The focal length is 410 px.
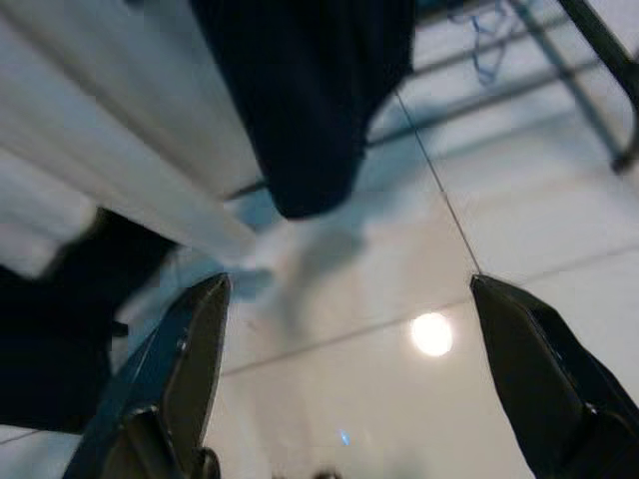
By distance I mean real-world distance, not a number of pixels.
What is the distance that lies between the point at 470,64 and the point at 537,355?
907mm

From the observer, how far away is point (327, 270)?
754mm

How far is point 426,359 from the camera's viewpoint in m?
0.658

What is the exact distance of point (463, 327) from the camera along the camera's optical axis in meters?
0.664

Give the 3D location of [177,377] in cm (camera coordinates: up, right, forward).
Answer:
(-2.7, -2.5, 7.2)

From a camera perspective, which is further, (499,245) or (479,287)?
(499,245)

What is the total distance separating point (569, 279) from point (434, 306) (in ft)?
0.731

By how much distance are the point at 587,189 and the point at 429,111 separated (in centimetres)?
32.7

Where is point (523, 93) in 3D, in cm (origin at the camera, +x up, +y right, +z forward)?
(27.8, 41.8, 81.0)

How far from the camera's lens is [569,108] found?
784 millimetres

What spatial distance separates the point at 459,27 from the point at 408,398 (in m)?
0.783

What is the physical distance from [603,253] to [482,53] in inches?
18.77

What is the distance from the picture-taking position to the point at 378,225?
0.764 m

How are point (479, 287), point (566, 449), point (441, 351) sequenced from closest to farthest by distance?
point (566, 449), point (479, 287), point (441, 351)

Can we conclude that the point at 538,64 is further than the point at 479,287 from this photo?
Yes

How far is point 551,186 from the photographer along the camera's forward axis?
2.413 ft

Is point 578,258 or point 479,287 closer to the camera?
point 479,287

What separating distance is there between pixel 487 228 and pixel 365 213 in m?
0.222

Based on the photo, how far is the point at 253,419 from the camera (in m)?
0.680

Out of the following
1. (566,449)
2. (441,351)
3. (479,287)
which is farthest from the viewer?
(441,351)

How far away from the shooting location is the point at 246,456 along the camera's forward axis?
66.1 centimetres

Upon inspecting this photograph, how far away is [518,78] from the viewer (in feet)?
2.700

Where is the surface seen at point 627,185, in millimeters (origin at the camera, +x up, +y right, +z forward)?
(81, 556, 715)
